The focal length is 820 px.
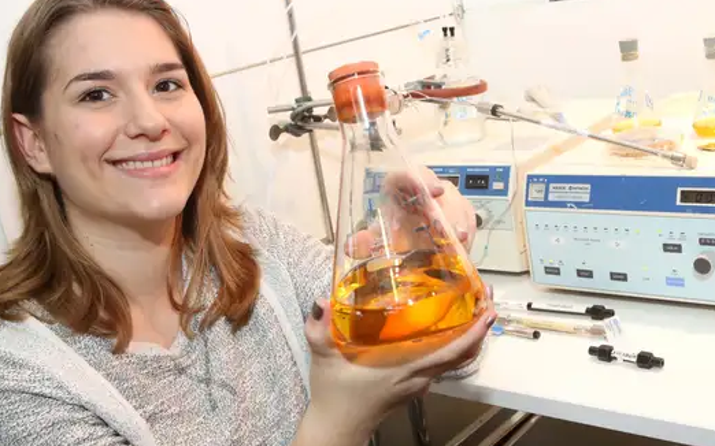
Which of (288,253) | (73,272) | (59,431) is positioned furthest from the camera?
(288,253)

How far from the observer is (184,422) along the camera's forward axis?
3.35ft

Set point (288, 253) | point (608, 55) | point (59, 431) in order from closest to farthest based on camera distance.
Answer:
1. point (59, 431)
2. point (288, 253)
3. point (608, 55)

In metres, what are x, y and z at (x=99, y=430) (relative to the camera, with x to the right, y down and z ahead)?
(-0.28, 0.23, 0.90)

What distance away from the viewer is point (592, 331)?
123cm

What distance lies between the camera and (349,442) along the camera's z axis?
2.84 ft

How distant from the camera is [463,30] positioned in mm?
2120

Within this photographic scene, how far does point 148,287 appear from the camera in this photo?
1.11 m

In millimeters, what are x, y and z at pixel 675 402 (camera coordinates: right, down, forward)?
(400, 226, 1004)

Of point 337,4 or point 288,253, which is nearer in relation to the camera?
point 288,253

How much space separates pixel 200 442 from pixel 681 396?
0.61 meters

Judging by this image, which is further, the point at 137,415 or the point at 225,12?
the point at 225,12

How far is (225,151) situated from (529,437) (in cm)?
92

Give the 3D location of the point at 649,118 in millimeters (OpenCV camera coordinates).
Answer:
(534, -192, 1475)

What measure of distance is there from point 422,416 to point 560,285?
553 mm

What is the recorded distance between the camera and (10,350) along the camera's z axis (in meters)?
0.92

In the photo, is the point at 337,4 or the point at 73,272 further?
the point at 337,4

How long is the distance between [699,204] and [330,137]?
839 millimetres

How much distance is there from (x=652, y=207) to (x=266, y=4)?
2.84ft

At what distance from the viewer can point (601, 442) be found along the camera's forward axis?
63.9 inches

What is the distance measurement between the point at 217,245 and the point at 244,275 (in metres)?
0.06

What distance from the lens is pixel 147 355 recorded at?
103 cm

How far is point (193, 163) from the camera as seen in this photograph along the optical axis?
41.9 inches
